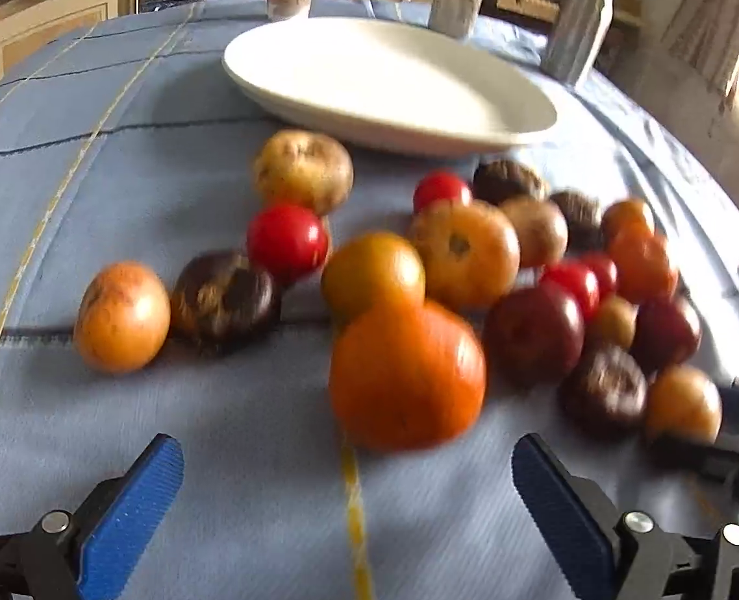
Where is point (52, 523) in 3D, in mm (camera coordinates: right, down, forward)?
(-65, 45, 53)

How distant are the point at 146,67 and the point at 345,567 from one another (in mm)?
417

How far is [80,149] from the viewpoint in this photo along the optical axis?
20.4 cm

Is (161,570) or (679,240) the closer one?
(161,570)

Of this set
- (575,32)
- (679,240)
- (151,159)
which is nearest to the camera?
(151,159)

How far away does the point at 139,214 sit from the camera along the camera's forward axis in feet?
0.576

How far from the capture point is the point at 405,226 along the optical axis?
0.647 ft

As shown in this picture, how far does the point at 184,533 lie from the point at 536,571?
0.114 meters

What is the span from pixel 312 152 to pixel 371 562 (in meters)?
0.161

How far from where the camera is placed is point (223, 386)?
13.1 cm

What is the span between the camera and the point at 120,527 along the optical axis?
0.063m

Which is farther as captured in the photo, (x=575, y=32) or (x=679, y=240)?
(x=575, y=32)

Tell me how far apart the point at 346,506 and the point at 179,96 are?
30.0 centimetres

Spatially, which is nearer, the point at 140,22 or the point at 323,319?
the point at 323,319

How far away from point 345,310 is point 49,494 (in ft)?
0.414

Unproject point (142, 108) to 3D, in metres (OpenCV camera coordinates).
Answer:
(-0.168, -0.149, 0.241)

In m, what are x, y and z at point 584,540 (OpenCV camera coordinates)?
(0.046, 0.049, 0.064)

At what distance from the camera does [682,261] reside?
0.238m

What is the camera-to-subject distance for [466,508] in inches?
4.57

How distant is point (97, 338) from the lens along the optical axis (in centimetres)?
10.8

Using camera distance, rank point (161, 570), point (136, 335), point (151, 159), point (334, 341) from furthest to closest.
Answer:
point (151, 159)
point (334, 341)
point (136, 335)
point (161, 570)

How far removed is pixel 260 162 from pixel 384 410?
0.118 m

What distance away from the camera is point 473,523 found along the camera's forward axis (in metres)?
0.112
